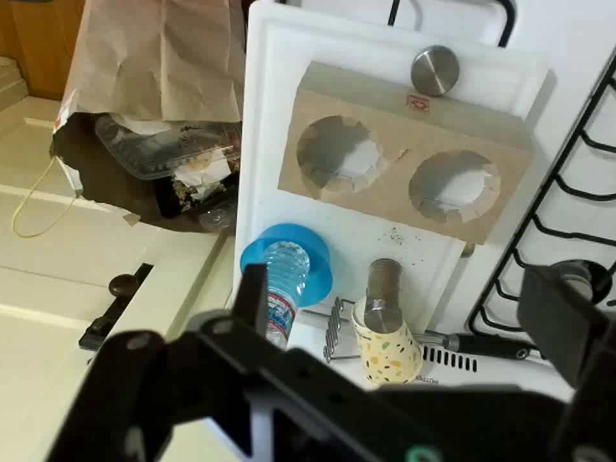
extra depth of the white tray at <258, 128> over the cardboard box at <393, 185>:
8 centimetres
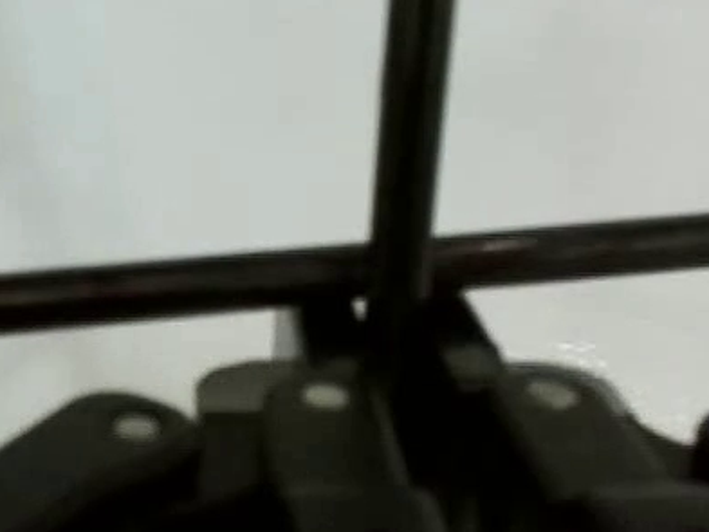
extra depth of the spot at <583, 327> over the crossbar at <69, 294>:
28 centimetres
